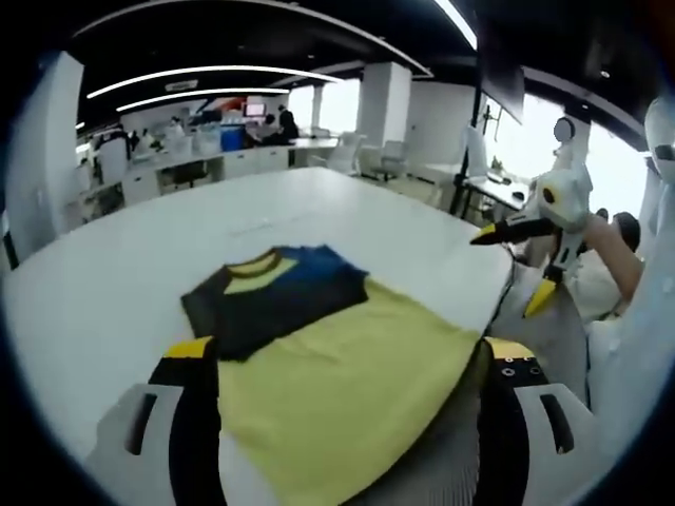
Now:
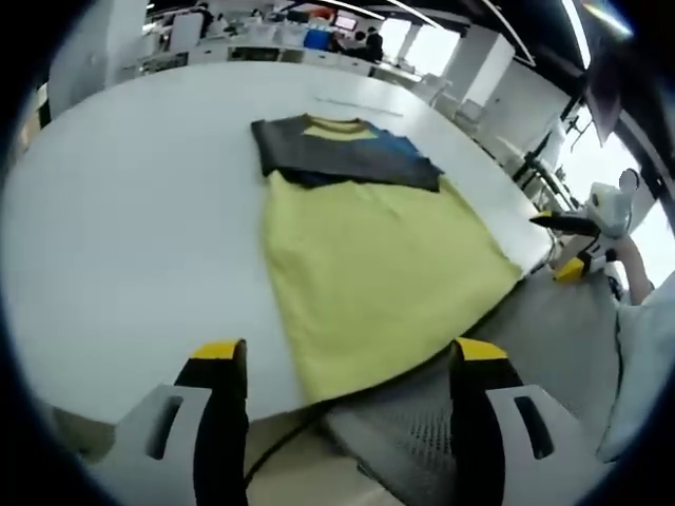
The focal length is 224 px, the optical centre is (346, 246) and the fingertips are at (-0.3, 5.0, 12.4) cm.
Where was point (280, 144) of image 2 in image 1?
[207, 320]
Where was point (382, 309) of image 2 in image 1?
[335, 448]
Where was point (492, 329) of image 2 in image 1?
[449, 422]
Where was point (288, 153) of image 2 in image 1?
[215, 329]
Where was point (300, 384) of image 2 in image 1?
out of view
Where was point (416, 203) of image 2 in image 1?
[346, 328]
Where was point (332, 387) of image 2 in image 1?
out of view
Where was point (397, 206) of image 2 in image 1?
[327, 344]
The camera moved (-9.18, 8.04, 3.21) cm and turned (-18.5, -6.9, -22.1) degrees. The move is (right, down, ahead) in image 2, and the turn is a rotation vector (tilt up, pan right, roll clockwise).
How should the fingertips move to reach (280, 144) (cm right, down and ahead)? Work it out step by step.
Same point in image 1: (207, 320)
Lens distortion: too large to triangulate
Estimated depth: about 27.7 cm
Right of the camera: about -9.2 cm
Down from the camera: about -14.1 cm
From the fingertips = (right, down, depth) - fingertips = (-9.2, -14.1, 27.7) - (-0.3, 5.0, 12.4) = (-8.9, -19.1, 15.3) cm
Between the fingers? no
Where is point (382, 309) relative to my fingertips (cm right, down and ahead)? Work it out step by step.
Same point in image 1: (335, 448)
Lens distortion: too large to triangulate
Estimated depth: about 19.2 cm
Right of the camera: about 3.2 cm
Down from the camera: about 5.6 cm
From the fingertips = (right, down, depth) - fingertips = (3.2, 5.6, 19.2) - (-0.3, 5.0, 12.4) = (3.5, 0.6, 6.8) cm
Between the fingers? no
